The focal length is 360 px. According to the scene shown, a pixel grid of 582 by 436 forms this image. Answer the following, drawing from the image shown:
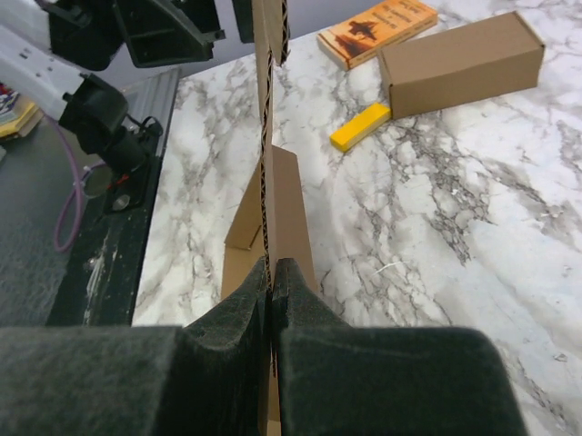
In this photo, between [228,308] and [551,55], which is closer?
[228,308]

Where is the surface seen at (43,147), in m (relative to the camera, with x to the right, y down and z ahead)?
(-0.530, -0.153, 0.752)

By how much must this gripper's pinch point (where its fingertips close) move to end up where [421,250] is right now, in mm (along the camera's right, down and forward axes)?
(139, 13, 218)

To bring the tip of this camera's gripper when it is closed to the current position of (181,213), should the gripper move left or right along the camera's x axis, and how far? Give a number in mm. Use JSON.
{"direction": "left", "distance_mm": 151}

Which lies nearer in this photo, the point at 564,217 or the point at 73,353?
the point at 73,353

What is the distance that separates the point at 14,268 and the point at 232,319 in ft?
2.057

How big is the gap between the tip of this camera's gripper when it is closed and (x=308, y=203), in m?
0.304

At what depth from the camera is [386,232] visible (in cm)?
39.2

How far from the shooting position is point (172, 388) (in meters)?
0.031

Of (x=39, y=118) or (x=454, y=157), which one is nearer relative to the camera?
(x=454, y=157)

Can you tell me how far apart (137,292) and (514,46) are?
0.555 metres

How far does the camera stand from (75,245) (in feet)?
1.753

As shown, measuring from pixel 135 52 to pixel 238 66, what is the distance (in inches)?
17.34

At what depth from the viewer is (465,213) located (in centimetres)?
37.6

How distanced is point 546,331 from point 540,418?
6.8 cm

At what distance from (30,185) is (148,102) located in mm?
276

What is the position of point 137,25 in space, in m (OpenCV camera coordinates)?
(-0.125, -0.157, 0.287)

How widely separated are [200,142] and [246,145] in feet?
0.311

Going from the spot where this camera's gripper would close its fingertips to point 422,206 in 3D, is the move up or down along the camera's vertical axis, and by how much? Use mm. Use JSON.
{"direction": "up", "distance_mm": 33}

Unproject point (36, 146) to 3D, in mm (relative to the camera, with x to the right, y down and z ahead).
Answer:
(-551, -157, 762)

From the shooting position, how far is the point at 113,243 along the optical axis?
0.513 metres

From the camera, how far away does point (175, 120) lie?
659mm

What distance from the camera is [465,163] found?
41.3 cm

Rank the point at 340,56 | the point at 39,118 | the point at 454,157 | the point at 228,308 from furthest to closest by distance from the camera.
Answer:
the point at 39,118 → the point at 340,56 → the point at 454,157 → the point at 228,308

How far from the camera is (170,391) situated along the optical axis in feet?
0.101

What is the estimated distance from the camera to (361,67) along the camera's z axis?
0.580 m

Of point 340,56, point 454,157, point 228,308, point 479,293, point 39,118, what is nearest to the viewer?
point 228,308
